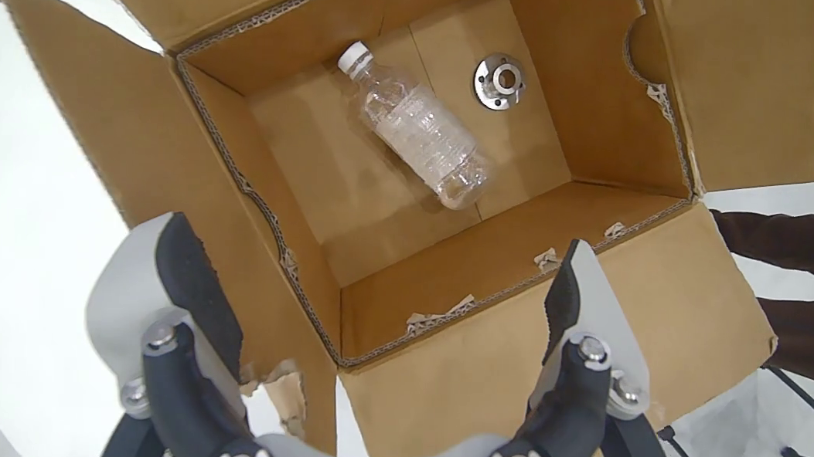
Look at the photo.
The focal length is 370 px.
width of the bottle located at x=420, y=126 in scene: 0.065 m
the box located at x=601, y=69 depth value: 0.300 m
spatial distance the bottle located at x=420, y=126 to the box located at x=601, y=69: 0.158 m
